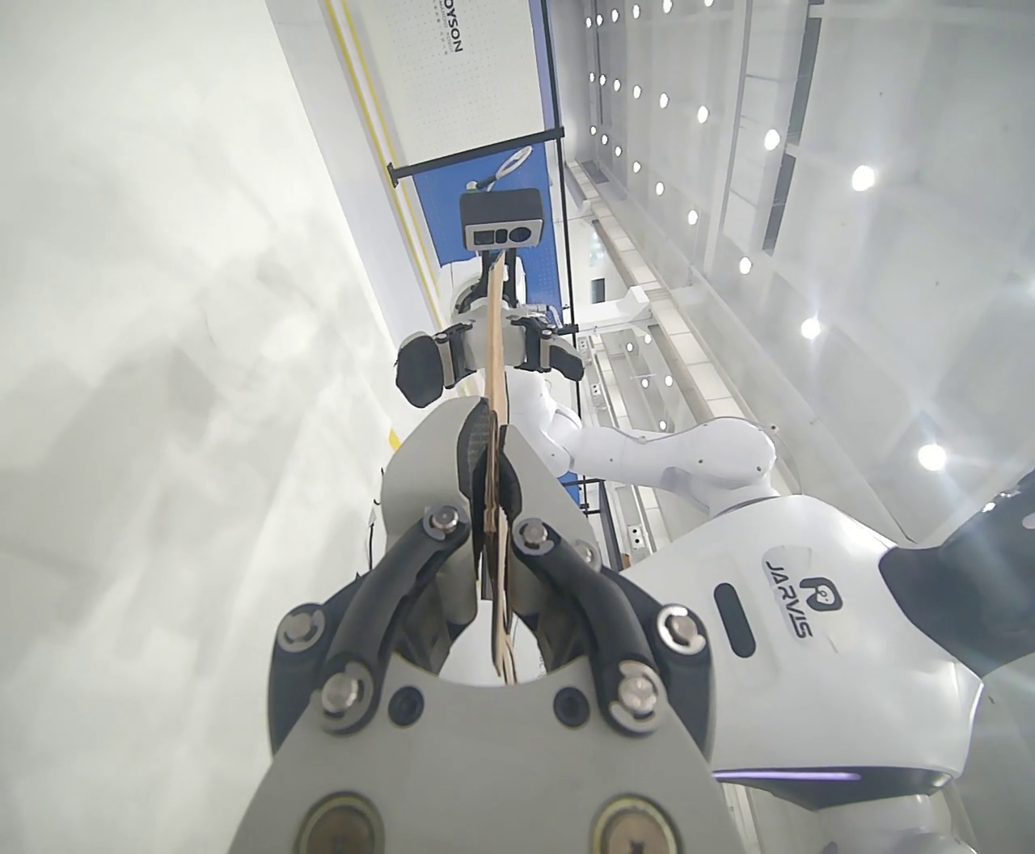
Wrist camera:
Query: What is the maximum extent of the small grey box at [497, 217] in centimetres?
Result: 6.2 cm.
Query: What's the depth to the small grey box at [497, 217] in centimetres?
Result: 29.0 cm.
